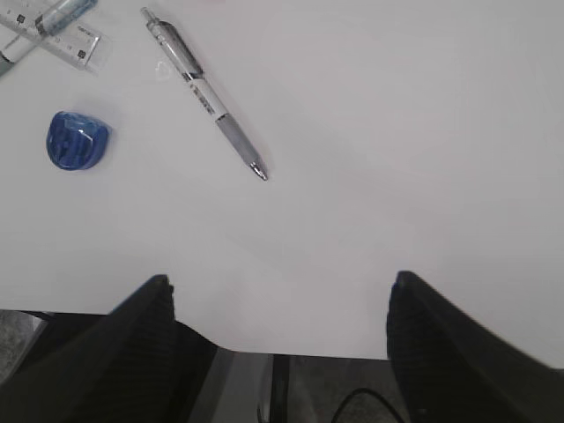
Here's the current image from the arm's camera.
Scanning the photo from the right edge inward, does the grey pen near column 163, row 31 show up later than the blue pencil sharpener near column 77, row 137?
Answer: No.
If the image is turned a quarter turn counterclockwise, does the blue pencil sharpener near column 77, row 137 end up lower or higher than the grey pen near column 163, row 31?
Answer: Lower.
